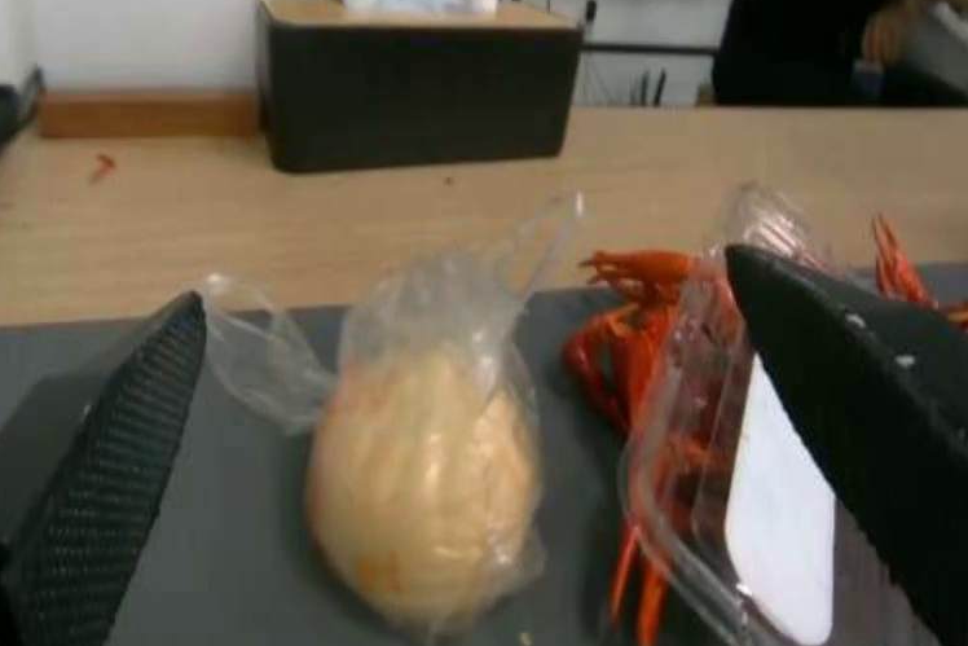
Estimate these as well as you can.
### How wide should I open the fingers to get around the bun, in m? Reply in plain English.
Probably around 0.074 m.

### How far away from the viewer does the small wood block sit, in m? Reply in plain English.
Maybe 0.457 m.

